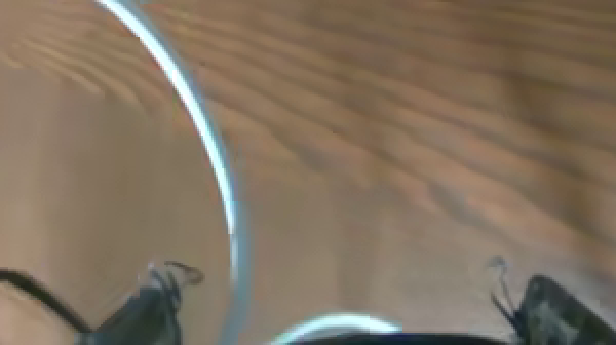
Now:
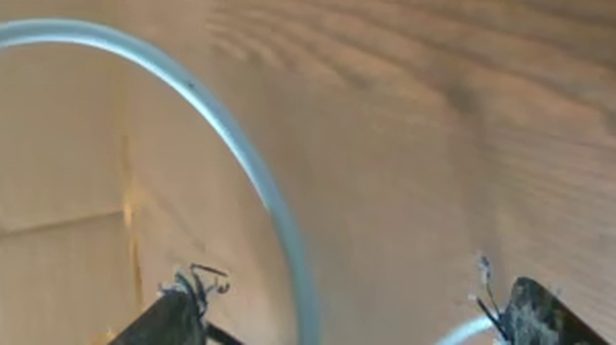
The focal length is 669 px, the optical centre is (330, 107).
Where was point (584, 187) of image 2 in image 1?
[404, 242]
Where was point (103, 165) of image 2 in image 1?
out of view
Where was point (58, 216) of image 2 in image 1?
out of view
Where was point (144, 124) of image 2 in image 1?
out of view
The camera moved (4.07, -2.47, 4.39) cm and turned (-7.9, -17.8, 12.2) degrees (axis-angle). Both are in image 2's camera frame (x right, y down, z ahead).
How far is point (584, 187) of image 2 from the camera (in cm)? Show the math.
Same point in image 1: (404, 242)
Lens distortion: small
Without the rotation = (404, 242) rotated by (7.9, 17.8, -12.2) degrees = (645, 113)
Disparity in y = 113 − 187 = -74 px
Pixels from centre = 113 − 107 = 6 px
Depth = (focal length × move down − pixels from centre × move ahead) / disparity = (669 × (-2.47) − 6 × 4.39) / (-74) = (-1652.43 − 26.34) / (-74) = -1678.77 / (-74) = 22.7 cm
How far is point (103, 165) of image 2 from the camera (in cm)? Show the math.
Same point in image 1: out of view, so can't triangulate
Depth by eye ≈ 88.8 cm
